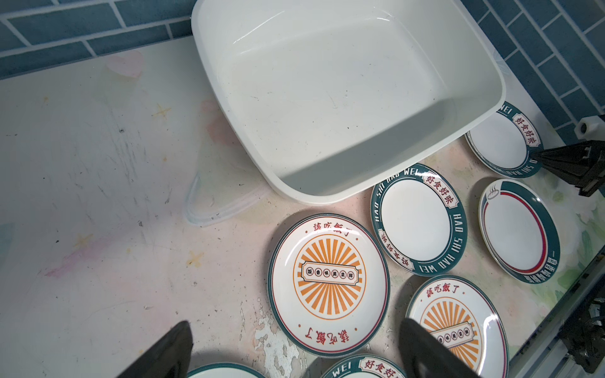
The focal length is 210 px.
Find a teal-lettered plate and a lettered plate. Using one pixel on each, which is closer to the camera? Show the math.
Teal-lettered plate: pixel (419, 217), depth ≈ 36.8 cm
Lettered plate: pixel (328, 285), depth ≈ 30.8 cm
Comparison: 30.8 < 36.8
Closer to the camera: lettered plate
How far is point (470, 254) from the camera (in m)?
0.376
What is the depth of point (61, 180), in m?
0.279
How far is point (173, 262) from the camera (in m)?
0.280
